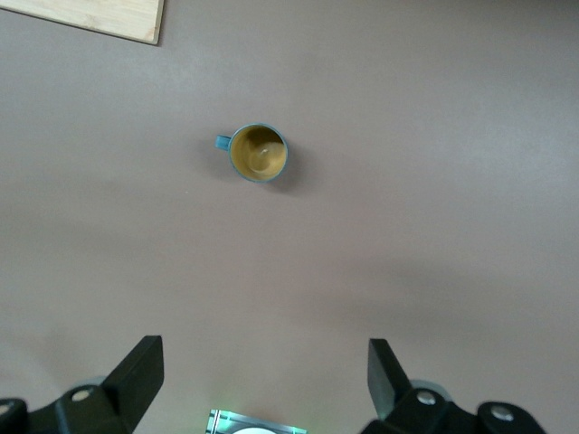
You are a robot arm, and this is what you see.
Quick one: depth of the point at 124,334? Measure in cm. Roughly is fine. 65
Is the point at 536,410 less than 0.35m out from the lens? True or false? False
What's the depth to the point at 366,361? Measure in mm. 649
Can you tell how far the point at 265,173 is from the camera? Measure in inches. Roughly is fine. 23
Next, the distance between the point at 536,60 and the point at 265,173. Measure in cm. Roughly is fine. 46
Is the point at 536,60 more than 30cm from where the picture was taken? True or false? True
